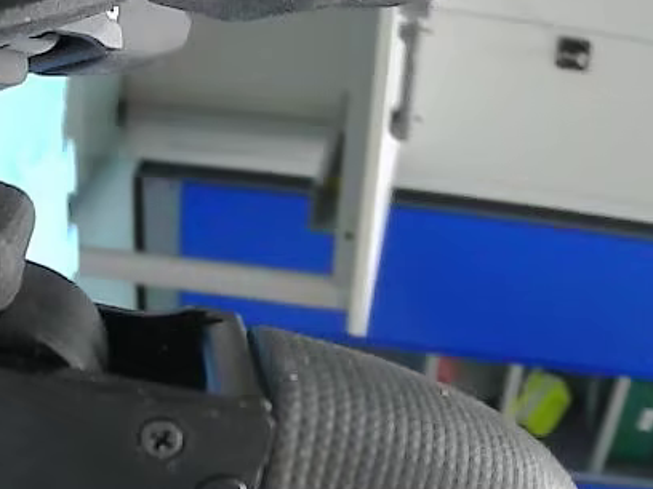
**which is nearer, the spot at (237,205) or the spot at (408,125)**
spot at (408,125)

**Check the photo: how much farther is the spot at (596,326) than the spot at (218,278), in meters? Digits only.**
0.77

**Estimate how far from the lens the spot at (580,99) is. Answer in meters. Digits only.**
2.35

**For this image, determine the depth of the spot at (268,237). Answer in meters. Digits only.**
2.56

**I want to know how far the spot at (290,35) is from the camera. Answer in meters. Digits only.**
2.32

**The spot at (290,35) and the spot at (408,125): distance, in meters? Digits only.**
0.66

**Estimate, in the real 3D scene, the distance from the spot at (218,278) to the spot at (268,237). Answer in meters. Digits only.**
0.75

